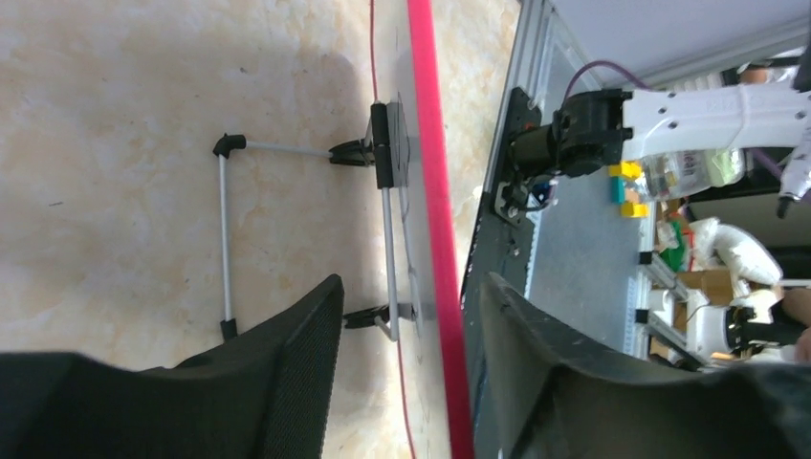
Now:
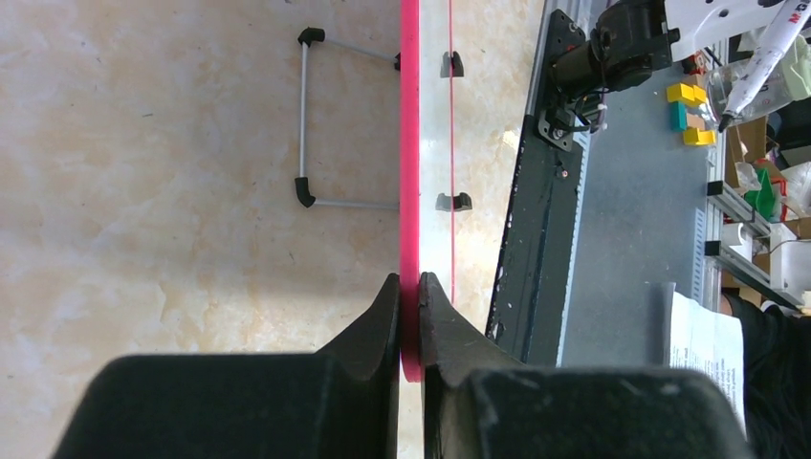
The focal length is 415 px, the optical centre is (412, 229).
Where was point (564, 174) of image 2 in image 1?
[516, 252]
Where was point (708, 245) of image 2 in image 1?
[637, 313]
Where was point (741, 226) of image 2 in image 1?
[665, 292]
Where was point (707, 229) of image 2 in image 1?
[637, 297]
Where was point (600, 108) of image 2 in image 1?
[551, 184]
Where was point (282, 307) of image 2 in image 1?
hidden
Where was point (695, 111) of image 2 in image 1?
[631, 185]
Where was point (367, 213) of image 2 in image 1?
hidden
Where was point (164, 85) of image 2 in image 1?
[83, 167]
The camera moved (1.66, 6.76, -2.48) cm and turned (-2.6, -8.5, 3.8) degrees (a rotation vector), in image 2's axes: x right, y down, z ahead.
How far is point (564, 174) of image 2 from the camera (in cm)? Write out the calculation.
In image 1: (516, 252)
Lens distortion: small
Corrected for the turn = (516, 252) rotated by (2.6, 8.5, -3.8) degrees = (585, 224)
Parallax in y = 224 - 174 = 50 px
Pixels from centre = 224 - 229 = -5 px
Depth = (focal length * move down - pixels from centre * move ahead) / parallax = (415 * 6.76 - (-5) * (-2.48)) / 50 = (2805.4 - 12.4) / 50 = 2793 / 50 = 55.9 cm
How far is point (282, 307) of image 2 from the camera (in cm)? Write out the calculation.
In image 1: hidden, so can't triangulate
Depth by eye: about 33.1 cm
